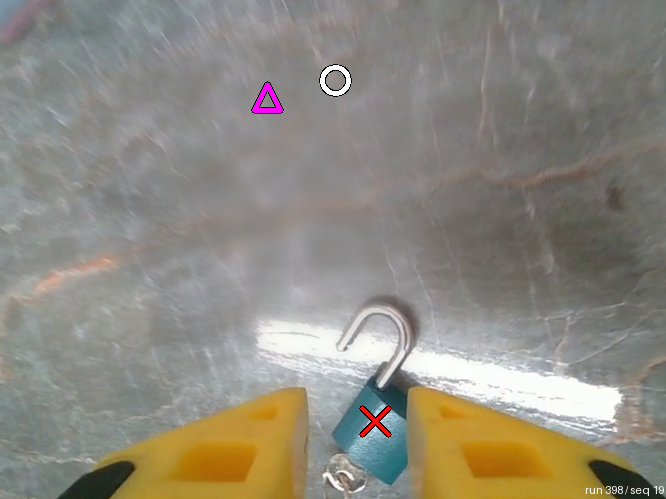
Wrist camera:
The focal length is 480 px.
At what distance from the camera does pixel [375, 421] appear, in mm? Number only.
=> 146
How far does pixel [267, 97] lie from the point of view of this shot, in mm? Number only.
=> 152
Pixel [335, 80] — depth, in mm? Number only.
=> 141
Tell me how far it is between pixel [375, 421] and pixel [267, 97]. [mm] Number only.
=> 107
